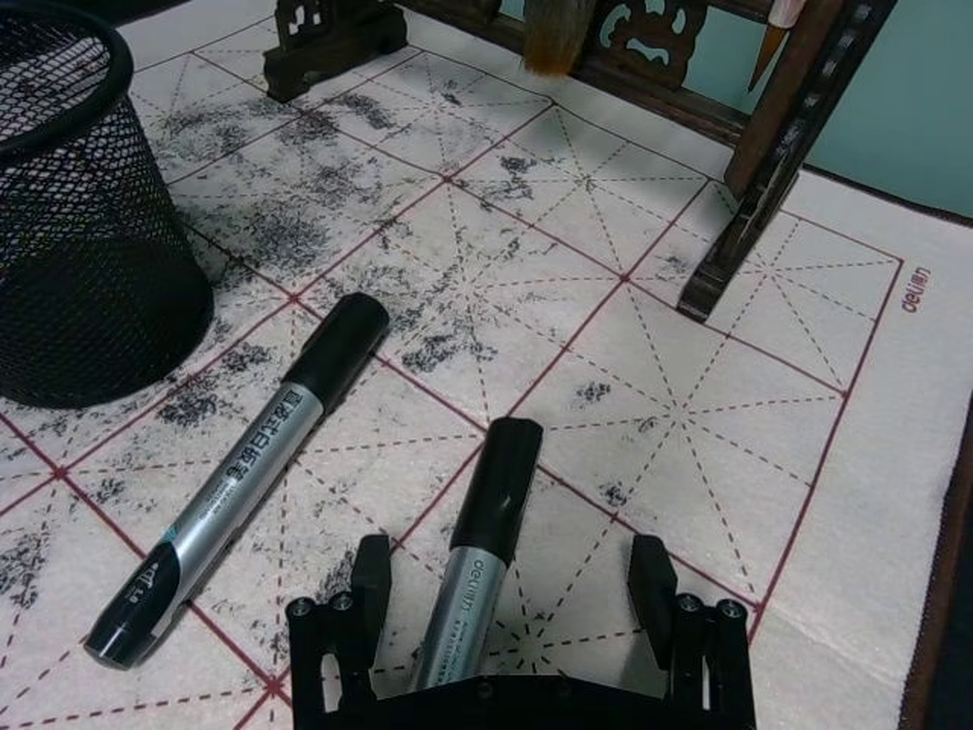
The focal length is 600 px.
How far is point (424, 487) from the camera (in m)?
0.195
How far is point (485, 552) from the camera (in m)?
0.168
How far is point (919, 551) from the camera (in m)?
0.191
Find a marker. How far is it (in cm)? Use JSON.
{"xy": [332, 358], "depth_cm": 20.6}
